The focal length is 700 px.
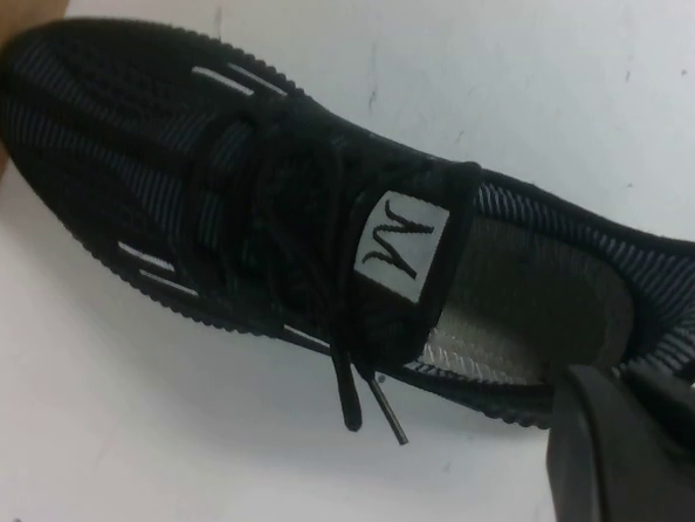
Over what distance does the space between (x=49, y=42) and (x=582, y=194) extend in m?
0.218

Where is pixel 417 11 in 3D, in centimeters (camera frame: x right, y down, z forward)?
(2.9, -10.5, 30.1)

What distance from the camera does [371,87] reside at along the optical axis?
0.988ft

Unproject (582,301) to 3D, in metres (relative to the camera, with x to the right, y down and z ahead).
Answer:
(0.085, 0.015, 0.258)

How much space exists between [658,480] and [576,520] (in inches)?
0.95

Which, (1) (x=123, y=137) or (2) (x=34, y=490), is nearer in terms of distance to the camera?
(1) (x=123, y=137)

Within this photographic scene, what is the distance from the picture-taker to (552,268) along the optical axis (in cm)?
26.0

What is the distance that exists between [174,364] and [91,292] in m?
0.047

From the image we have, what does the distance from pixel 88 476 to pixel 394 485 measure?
0.435 ft

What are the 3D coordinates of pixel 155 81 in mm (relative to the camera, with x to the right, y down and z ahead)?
(-68, -63, 250)

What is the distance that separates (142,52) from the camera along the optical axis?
25.5 centimetres

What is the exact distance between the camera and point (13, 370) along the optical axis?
305 mm

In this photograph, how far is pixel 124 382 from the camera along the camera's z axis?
0.305 metres

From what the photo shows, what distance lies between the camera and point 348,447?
0.305 metres

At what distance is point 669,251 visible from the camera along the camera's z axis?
0.773 ft

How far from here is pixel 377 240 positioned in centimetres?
20.4

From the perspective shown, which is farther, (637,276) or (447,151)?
(447,151)

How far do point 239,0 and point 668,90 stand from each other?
185mm

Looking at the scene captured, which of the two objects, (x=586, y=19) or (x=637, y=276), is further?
(x=586, y=19)

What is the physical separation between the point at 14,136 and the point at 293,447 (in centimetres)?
16.7

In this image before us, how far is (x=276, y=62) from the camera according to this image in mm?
301
